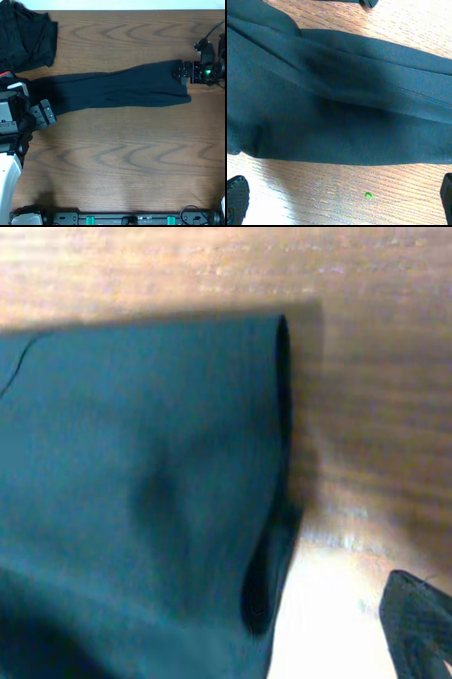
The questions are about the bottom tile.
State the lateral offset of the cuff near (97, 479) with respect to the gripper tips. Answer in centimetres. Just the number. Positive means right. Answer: -3.2
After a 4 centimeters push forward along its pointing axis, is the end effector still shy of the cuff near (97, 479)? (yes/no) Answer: yes
